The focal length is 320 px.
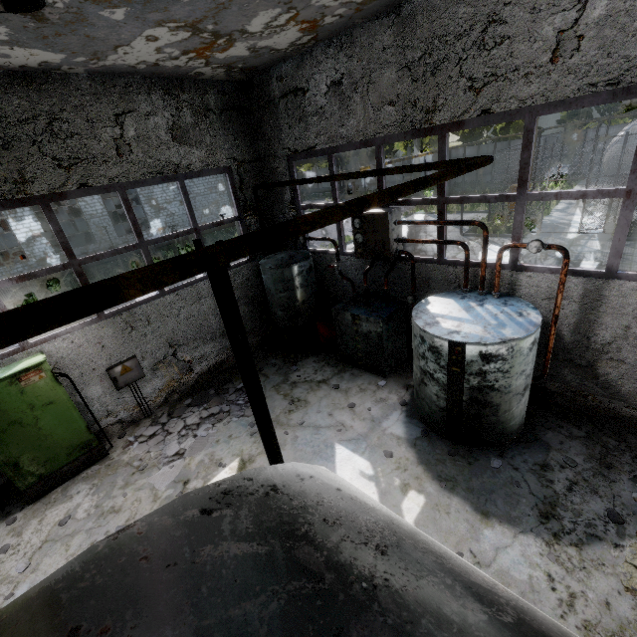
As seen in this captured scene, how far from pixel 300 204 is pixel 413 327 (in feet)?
15.7

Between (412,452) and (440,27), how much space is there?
6919 mm

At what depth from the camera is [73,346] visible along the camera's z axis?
21.0 feet

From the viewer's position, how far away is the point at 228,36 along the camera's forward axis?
5219 mm

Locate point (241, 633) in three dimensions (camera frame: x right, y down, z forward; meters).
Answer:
(-0.24, 0.96, 0.97)

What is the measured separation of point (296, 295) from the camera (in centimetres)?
837

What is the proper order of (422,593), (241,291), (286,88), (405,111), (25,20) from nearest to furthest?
1. (422,593)
2. (25,20)
3. (405,111)
4. (286,88)
5. (241,291)

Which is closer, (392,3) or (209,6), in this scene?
(209,6)

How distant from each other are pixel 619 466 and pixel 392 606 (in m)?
5.92

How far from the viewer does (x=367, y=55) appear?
18.9ft

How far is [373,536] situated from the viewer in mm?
1485

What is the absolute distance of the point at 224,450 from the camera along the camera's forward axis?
6426mm

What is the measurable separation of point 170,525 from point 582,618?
4785 millimetres

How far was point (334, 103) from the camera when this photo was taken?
657cm

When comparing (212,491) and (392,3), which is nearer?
(212,491)

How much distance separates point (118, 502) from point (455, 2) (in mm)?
9757

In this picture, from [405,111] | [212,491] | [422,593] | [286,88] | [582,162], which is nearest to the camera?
[422,593]

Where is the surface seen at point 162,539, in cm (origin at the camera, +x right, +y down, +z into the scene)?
(-61, 87, 126)

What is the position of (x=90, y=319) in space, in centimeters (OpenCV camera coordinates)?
(-470, 3, 655)

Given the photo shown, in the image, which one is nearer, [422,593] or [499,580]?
[422,593]

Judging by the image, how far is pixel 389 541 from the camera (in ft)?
4.88

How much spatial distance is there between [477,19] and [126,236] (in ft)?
97.1

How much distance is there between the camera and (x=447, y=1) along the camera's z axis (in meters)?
4.71
